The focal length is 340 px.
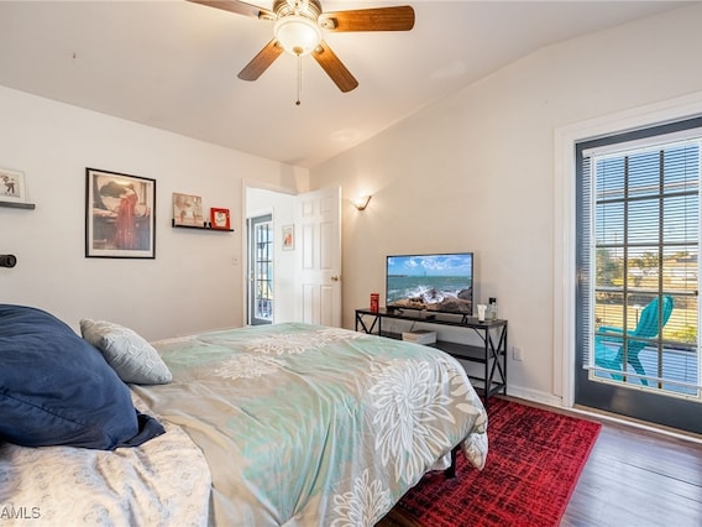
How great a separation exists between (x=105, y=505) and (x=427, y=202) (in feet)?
11.1

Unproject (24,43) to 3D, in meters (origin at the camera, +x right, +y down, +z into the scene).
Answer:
(-2.18, -1.46, 2.28)

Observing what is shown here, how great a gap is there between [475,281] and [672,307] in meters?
1.38

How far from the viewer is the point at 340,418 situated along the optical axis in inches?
46.6

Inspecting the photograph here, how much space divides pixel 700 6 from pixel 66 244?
497 cm

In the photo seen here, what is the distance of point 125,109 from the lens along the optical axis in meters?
3.08

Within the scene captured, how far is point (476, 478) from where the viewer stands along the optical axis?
182 centimetres

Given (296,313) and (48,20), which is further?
(296,313)

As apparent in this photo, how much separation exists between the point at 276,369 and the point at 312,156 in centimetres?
355

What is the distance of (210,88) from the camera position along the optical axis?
297 cm

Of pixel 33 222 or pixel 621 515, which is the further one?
pixel 33 222

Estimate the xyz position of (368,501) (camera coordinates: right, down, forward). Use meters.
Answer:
(0.06, 0.85, 1.24)

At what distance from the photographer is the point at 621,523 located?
1522 millimetres

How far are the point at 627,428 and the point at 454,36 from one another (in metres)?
3.10

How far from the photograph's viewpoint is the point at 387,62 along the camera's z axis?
9.38 feet

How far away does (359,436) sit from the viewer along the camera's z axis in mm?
1235

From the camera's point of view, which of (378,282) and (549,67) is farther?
(378,282)

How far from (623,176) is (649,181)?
6.4 inches

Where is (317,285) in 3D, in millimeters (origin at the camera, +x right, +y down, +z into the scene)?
(-444, 281, 4483)

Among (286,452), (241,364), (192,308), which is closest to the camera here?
(286,452)

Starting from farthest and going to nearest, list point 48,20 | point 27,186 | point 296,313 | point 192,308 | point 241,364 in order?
point 296,313
point 192,308
point 27,186
point 48,20
point 241,364

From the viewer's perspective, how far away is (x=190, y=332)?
369cm

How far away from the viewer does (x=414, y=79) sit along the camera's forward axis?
312 centimetres
